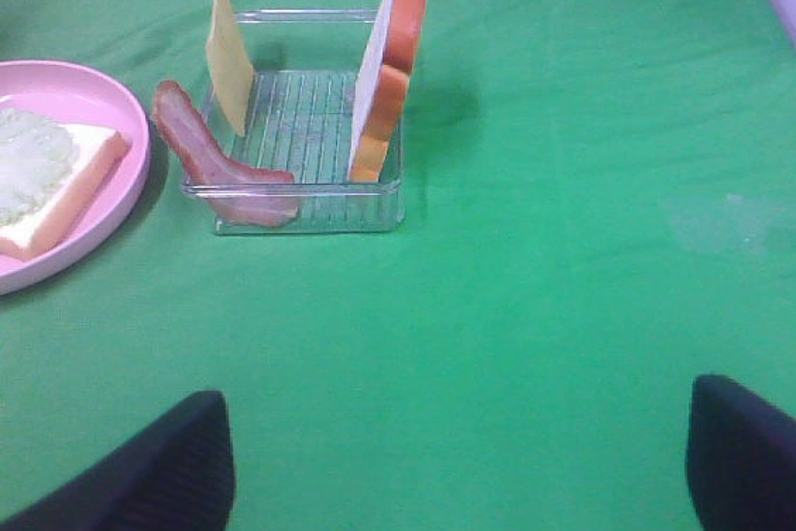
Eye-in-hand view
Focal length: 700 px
Only counting the approach direction, the bread located at [38, 230] is forward of the fingertip plane by 31 centimetres.
The side of the gripper that the bread located at [38, 230] is on is the left.
